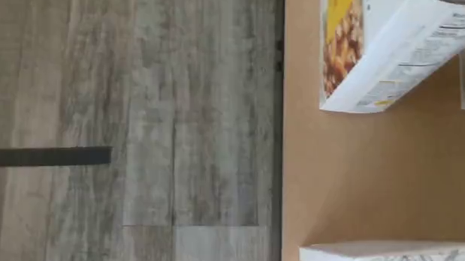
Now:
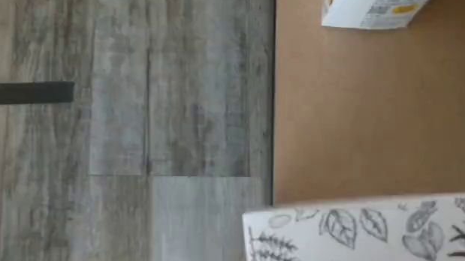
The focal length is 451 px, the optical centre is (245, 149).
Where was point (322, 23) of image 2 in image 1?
[320, 108]
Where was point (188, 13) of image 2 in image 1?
[207, 90]
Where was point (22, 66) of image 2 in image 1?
[67, 133]
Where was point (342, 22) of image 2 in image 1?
[336, 109]
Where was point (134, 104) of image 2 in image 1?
[161, 165]
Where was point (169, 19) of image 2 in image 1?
[191, 95]
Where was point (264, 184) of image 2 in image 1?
[270, 233]
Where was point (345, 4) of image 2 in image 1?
[339, 98]
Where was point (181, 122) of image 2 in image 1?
[201, 180]
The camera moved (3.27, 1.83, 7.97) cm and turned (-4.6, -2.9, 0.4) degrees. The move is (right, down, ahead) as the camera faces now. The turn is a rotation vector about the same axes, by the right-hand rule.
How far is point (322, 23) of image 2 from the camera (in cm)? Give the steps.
In image 1: (320, 108)
Lens distortion: small
Without the rotation = (320, 108) rotated by (4.6, 2.9, -0.4) degrees = (344, 70)
Disparity in y = 70 - 23 = 47 px
Pixels from centre = 70 - 149 = -79 px
Depth = (focal length × move down - pixels from centre × move ahead) / disparity = (451 × 1.83 - (-79) × 7.97) / 47 = (825.33 - (-629.63)) / 47 = 1454.96 / 47 = 31.0 cm
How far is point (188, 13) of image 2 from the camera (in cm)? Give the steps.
In image 1: (207, 90)
Lens distortion: small
Without the rotation = (207, 90) rotated by (4.6, 2.9, -0.4) degrees = (229, 53)
Disparity in x = 229 - 188 = 41 px
Pixels from centre = 229 - 245 = -16 px
Depth = (focal length × move right - pixels from centre × move ahead) / disparity = (451 × 3.27 - (-16) × 7.97) / 41 = (1474.77 - (-127.52)) / 41 = 1602.29 / 41 = 39.1 cm
